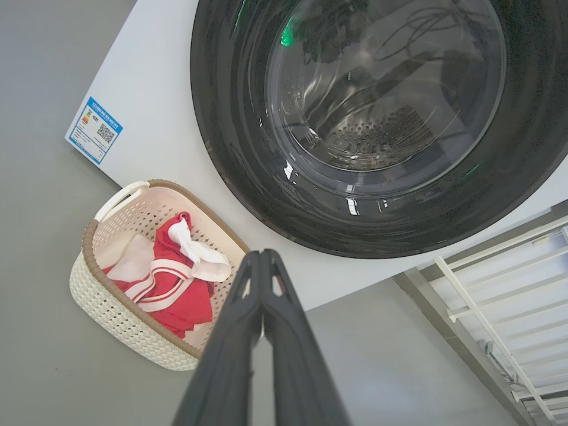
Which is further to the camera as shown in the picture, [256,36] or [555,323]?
[555,323]

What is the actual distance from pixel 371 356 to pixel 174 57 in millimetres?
992

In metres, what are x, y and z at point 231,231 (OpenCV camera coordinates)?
(-0.097, 0.034, 0.525)

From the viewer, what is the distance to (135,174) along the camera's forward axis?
49.8 cm

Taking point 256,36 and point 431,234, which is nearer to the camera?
point 256,36

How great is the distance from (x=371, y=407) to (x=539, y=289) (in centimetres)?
117.1

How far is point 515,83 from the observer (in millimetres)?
323

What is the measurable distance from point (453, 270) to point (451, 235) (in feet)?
4.395

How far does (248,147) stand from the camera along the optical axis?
403 mm

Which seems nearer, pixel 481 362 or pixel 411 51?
pixel 411 51

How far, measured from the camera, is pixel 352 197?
45.3 centimetres

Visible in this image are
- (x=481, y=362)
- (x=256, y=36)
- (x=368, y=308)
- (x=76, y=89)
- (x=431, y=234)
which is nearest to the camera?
(x=256, y=36)

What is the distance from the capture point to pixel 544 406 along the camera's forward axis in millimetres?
1522

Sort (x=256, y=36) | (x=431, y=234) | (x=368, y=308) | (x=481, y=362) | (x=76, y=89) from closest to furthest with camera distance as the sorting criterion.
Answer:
(x=256, y=36)
(x=431, y=234)
(x=76, y=89)
(x=368, y=308)
(x=481, y=362)

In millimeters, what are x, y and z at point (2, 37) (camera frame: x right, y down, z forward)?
(-536, -335, 483)

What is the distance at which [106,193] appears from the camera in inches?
20.18

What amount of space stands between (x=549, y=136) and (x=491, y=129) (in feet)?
0.193

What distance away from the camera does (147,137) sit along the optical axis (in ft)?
1.477

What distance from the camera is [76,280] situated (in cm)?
36.0

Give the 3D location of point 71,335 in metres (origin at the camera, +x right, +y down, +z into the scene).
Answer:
(-0.288, 0.168, 0.372)

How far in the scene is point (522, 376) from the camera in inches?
59.36

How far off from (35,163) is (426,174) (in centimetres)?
61.5

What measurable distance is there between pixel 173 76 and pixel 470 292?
176.1 centimetres
